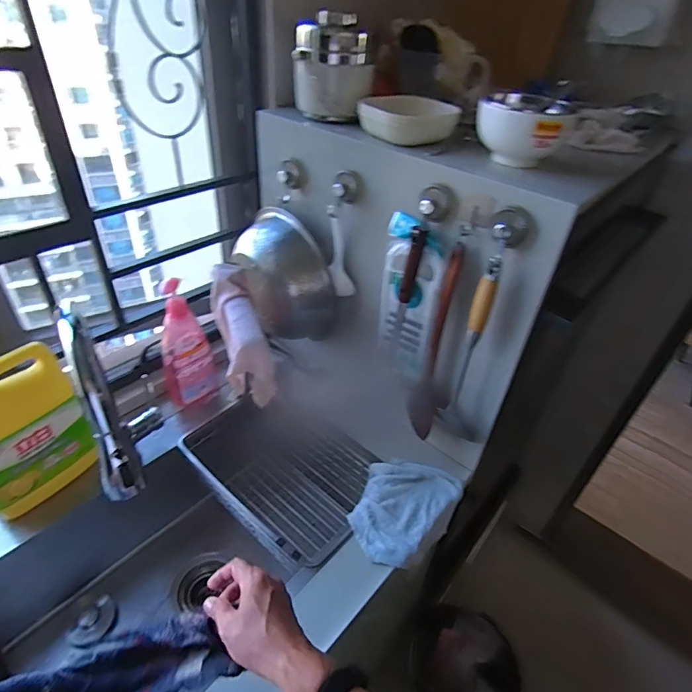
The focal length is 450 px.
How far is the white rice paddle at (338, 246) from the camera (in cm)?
83.1
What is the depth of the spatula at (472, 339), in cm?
72.5
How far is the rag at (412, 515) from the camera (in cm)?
80.9
